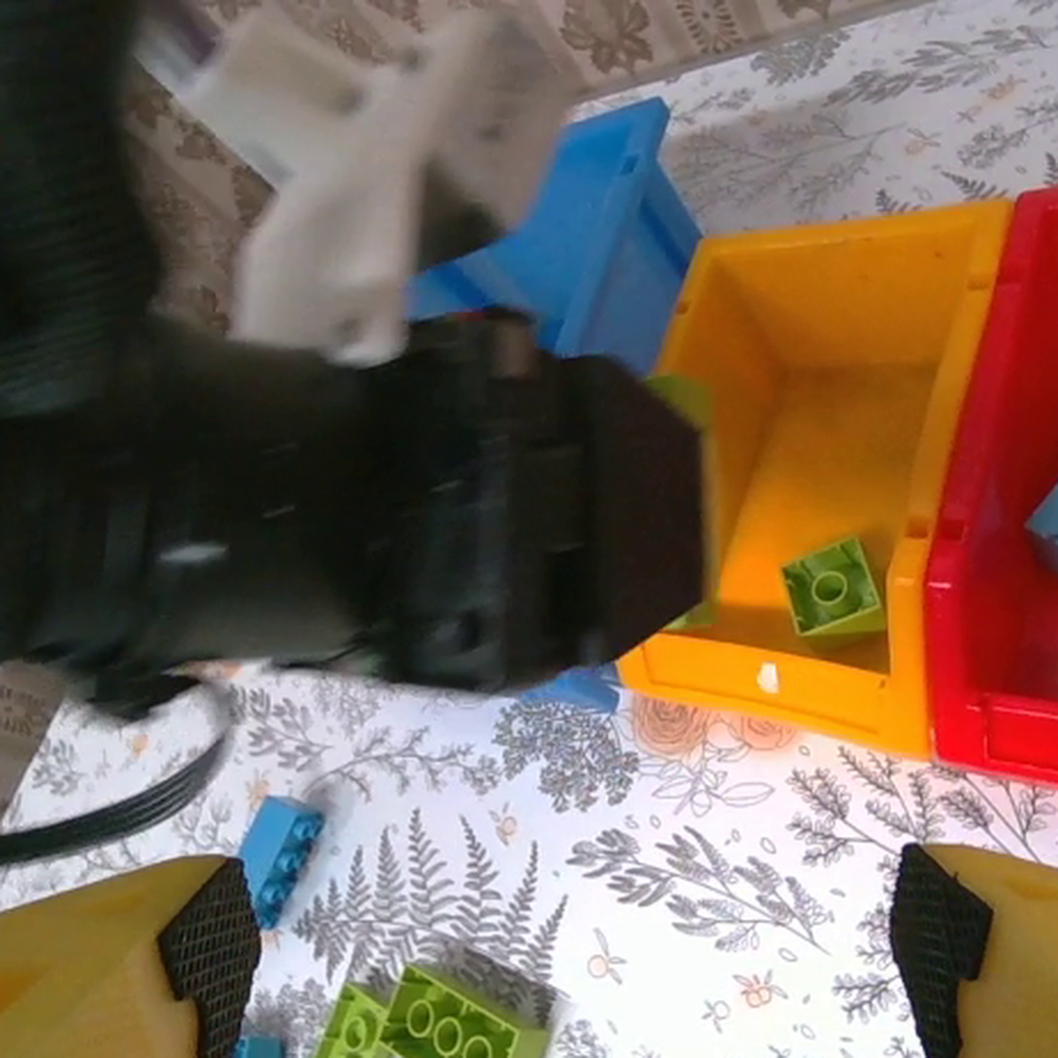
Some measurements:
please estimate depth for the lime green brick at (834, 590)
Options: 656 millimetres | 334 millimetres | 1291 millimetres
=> 334 millimetres
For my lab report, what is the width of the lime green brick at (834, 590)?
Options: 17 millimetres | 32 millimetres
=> 32 millimetres
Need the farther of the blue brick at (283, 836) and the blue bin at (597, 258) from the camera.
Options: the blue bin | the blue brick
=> the blue brick
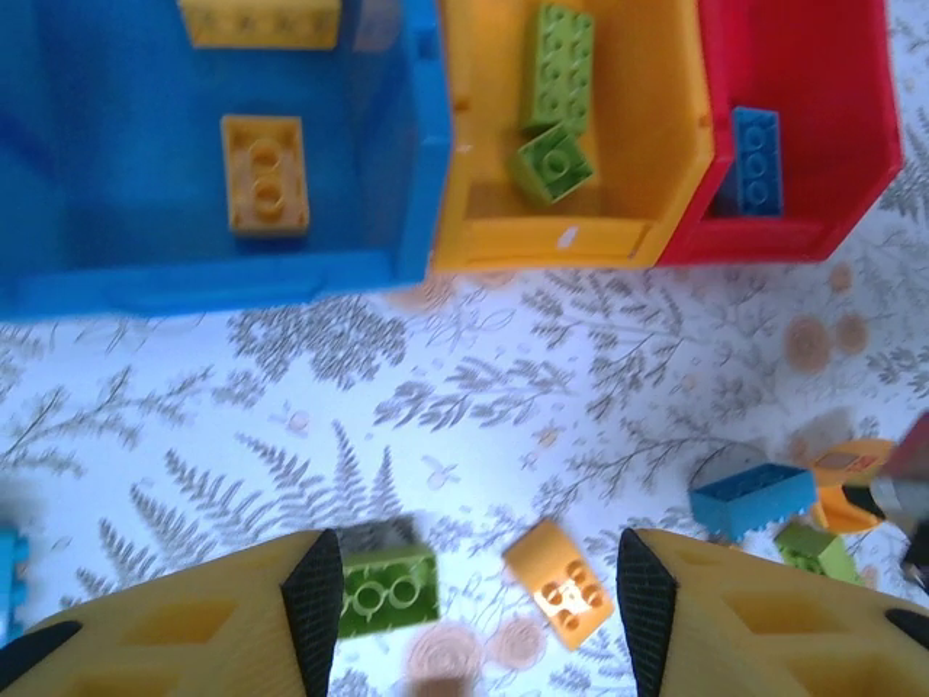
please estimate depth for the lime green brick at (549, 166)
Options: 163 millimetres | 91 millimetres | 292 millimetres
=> 292 millimetres
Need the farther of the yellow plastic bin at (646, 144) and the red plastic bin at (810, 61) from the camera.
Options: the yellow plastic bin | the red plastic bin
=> the red plastic bin
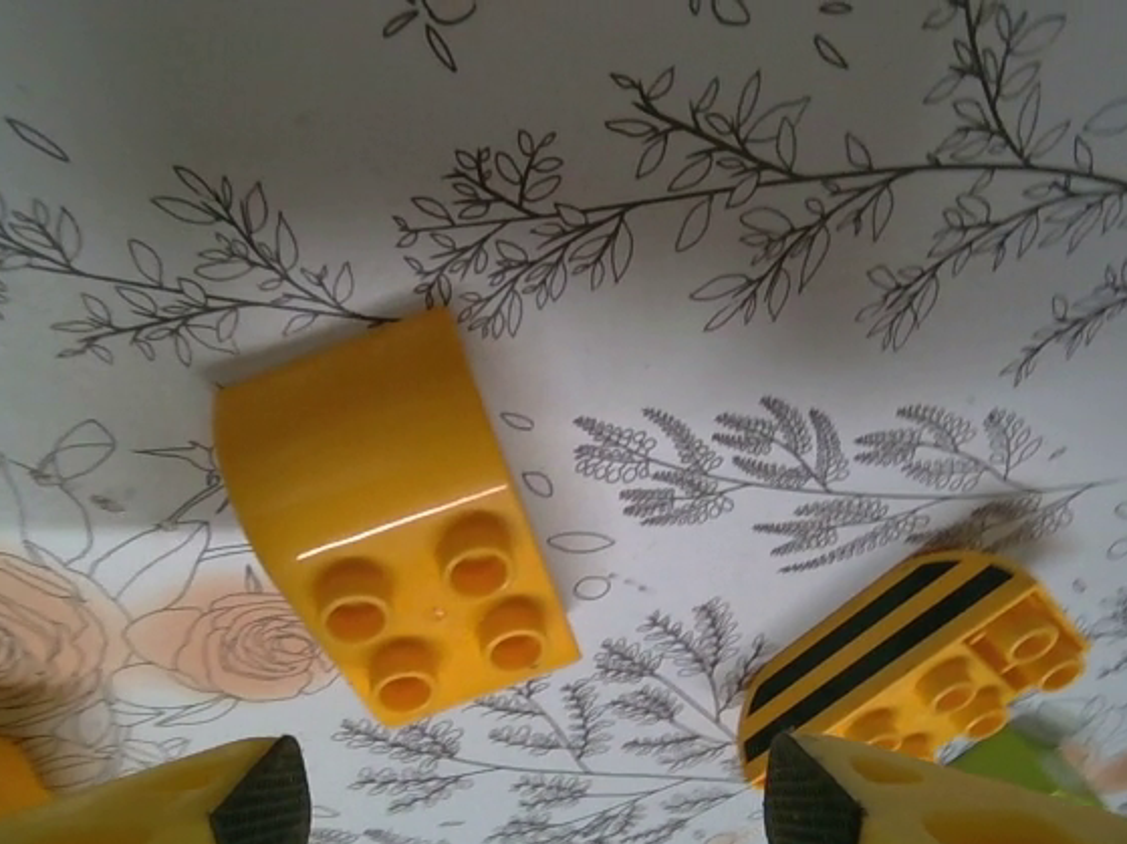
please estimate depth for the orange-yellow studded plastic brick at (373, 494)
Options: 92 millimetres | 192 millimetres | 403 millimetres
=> 92 millimetres
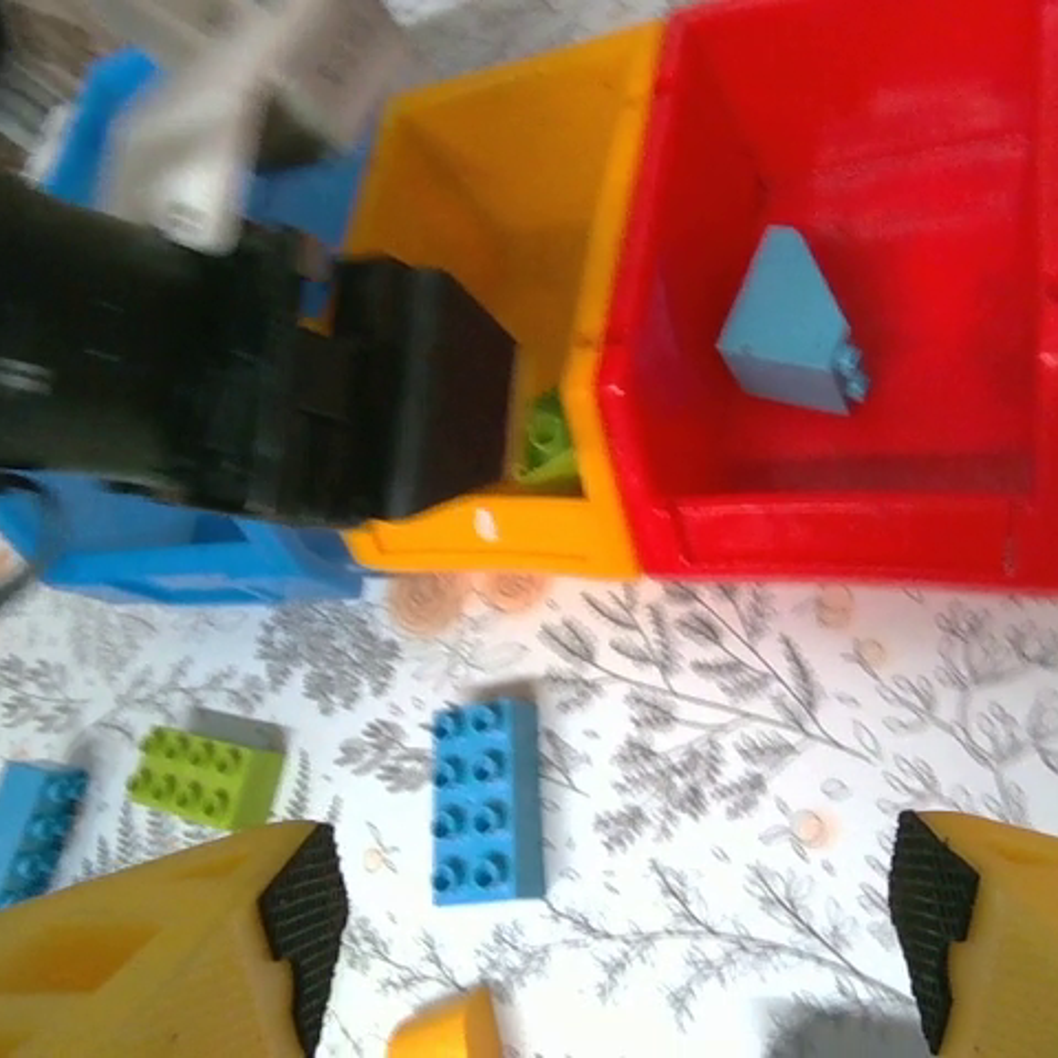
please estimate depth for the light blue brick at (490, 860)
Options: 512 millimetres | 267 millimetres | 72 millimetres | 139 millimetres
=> 267 millimetres
